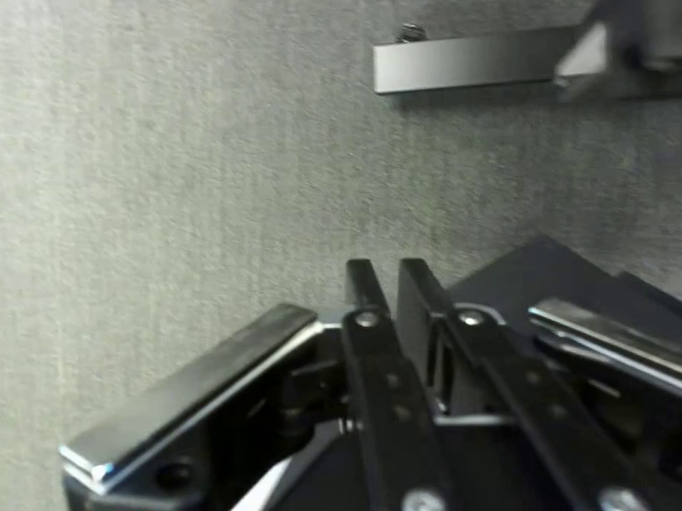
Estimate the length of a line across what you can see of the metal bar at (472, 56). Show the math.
Real span ≈ 7.0 cm
Edge pixels: (471, 37), (476, 86)
Span in pixels = √((476 - 471)² + (86 - 37)²) = 49 px
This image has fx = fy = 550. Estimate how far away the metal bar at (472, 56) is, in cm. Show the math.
Distance from the camera = focal length · real span / span in pixels = 550 · 7.0 / 49 = 78.6 cm
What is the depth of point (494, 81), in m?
0.786
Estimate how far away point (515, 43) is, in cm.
77.2
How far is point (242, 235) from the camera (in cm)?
101.7
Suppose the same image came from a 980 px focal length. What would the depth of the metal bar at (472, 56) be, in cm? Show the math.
Distance from the camera = focal length · real span / span in pixels = 980 · 7.0 / 49 = 140.0 cm
